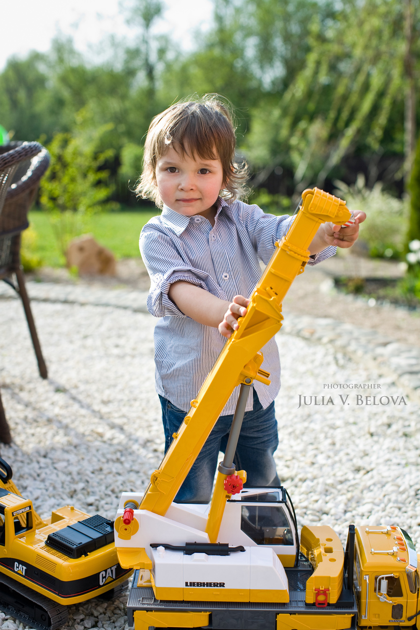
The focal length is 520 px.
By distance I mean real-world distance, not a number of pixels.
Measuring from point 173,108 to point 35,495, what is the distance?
1753mm

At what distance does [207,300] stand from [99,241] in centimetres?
1056

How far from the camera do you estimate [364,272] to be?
8.01 meters

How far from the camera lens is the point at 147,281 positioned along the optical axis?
287 inches

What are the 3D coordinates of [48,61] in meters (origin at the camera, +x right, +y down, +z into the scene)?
(-10.17, -16.01, 33.00)

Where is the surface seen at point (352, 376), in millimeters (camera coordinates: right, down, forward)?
(1012, 435, 3721)

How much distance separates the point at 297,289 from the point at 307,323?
212 cm

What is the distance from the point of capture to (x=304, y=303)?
6059 millimetres

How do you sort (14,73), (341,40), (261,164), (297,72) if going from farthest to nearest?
(14,73), (297,72), (261,164), (341,40)

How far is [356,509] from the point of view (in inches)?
89.1

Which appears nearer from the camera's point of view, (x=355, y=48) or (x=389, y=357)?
(x=389, y=357)

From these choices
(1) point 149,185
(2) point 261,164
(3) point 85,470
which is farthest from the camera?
(2) point 261,164

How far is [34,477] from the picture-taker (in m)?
2.48

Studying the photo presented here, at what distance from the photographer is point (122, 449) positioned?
9.12 ft

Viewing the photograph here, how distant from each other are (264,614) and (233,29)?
106ft

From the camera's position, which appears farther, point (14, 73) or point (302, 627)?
point (14, 73)

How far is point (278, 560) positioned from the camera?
4.58 feet

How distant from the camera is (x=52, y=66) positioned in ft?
107

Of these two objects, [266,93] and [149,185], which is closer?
[149,185]

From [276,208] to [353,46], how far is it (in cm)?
704

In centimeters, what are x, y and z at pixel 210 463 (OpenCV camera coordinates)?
(0, 47, 166)

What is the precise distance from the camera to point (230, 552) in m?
1.39

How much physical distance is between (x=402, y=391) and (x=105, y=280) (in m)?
4.80
